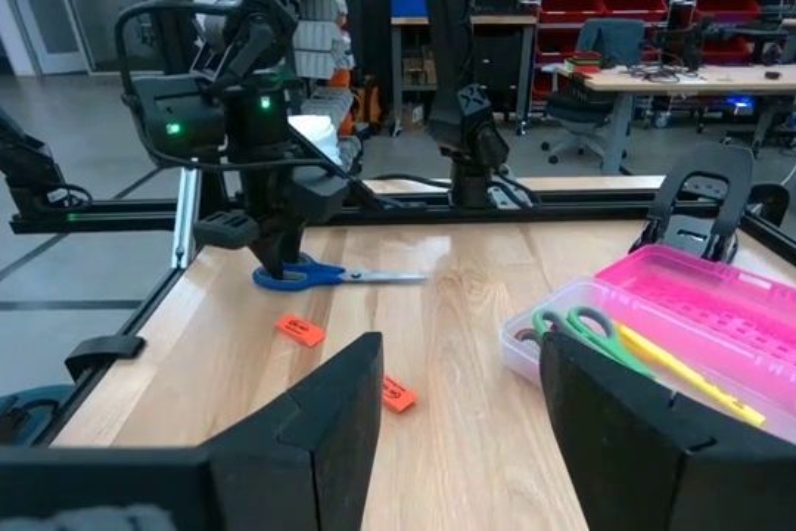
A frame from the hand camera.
### If I tell the robot to shift its gripper rightward in the camera frame, will that help it reach the blue-handled scissors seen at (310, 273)?
no

### Which of right or left would make the claim 'the blue-handled scissors isn't on the gripper's ___' the truth, judging by the camera view?
right

